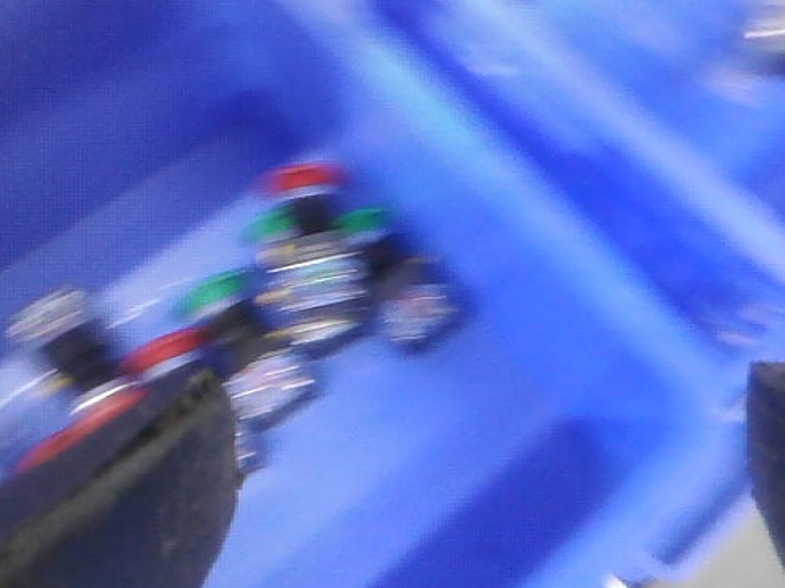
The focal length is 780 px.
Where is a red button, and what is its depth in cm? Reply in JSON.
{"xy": [175, 345], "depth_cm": 38.8}
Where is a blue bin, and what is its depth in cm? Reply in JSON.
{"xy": [461, 501], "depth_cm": 38.7}
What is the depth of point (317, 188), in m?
0.39
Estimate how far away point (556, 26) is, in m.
0.51
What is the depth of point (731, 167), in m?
0.47
